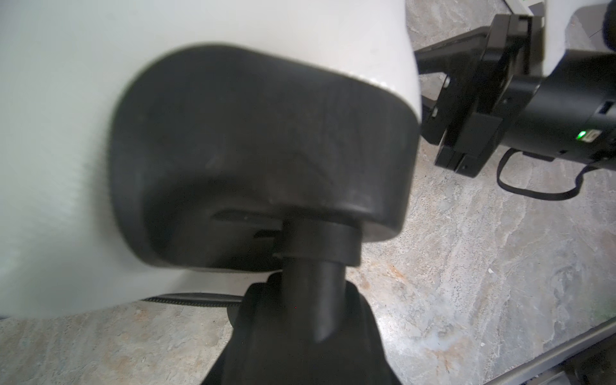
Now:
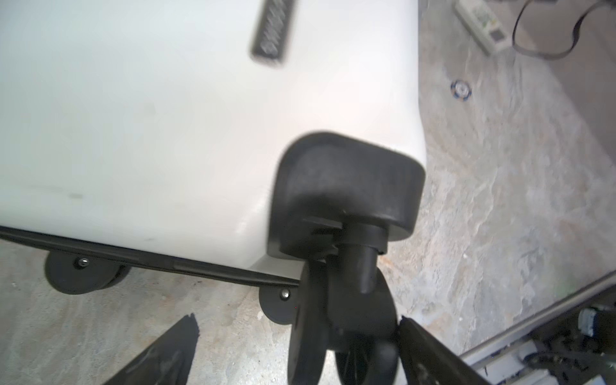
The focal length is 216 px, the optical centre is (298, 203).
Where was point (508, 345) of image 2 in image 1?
[536, 376]
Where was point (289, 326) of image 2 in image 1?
hidden
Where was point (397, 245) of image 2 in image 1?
[411, 256]
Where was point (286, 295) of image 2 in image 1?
hidden
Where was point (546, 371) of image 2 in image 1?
out of view
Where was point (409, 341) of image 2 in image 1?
on the gripper
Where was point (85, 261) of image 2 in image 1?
hidden
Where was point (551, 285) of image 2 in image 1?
[588, 307]
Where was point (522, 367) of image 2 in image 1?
out of view
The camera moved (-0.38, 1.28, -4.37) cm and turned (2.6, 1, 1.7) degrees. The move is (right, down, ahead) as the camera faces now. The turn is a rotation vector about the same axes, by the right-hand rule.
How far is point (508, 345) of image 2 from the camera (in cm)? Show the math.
Match in image 1: (536, 376)
Lens distortion: small, but non-square pixels can throw off triangulation
Depth by eye: about 29.8 cm
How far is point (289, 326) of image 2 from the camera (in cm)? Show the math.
Match in image 1: hidden, so can't triangulate
Depth by eye: about 26.3 cm
